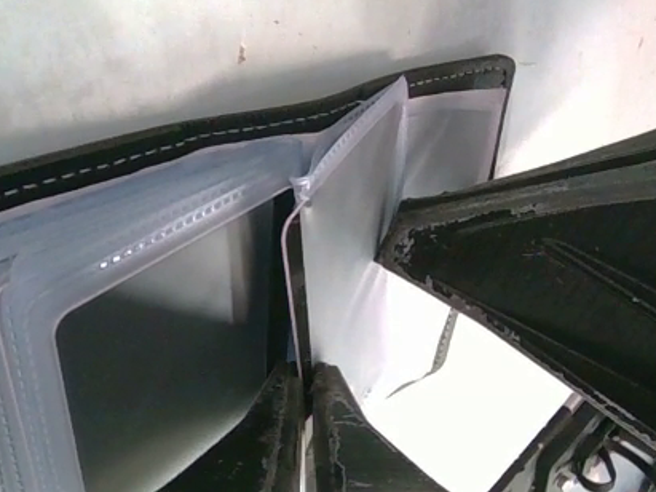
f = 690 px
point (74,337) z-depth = 11.4 cm
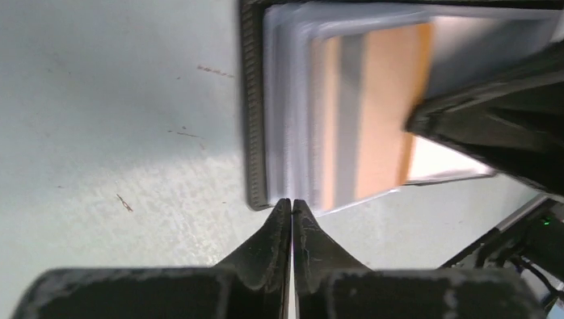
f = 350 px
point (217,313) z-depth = 3.3 cm
